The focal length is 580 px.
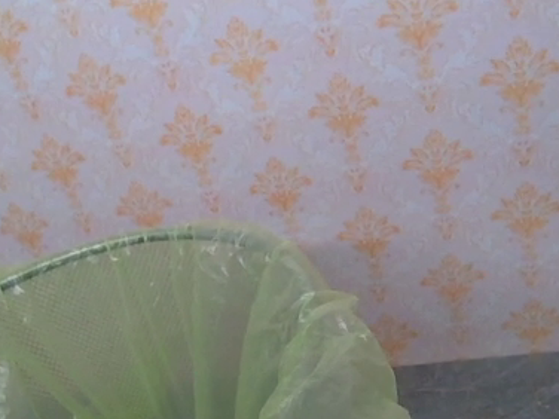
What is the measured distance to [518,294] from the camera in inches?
21.57

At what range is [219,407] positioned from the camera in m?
0.40

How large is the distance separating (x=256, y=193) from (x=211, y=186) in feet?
0.14

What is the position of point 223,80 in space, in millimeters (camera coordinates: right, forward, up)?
(-48, 509, 110)

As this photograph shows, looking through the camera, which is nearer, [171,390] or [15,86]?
[171,390]

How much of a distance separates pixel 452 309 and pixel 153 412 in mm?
310

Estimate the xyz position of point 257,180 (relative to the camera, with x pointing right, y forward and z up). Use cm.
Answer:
(-2.0, 54.6, 2.6)

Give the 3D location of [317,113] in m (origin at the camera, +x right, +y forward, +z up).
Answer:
(0.033, 0.507, 0.082)

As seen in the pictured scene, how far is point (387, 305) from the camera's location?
1.905 feet

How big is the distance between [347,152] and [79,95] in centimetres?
24.9

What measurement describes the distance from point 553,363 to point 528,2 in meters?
0.34

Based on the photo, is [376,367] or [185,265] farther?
[185,265]

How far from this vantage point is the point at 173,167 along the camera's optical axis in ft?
1.82

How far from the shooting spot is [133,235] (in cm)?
37.6

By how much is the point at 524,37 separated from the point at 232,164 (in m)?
0.27

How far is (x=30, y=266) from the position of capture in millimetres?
373

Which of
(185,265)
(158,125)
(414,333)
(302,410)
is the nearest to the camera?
(302,410)

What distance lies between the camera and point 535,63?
455 mm

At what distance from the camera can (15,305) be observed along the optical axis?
1.210ft

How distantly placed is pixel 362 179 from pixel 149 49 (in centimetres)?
21.6

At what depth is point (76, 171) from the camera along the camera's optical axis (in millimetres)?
579

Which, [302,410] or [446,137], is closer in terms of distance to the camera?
[302,410]

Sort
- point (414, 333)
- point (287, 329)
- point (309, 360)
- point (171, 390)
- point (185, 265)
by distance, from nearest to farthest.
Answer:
point (309, 360) < point (287, 329) < point (185, 265) < point (171, 390) < point (414, 333)
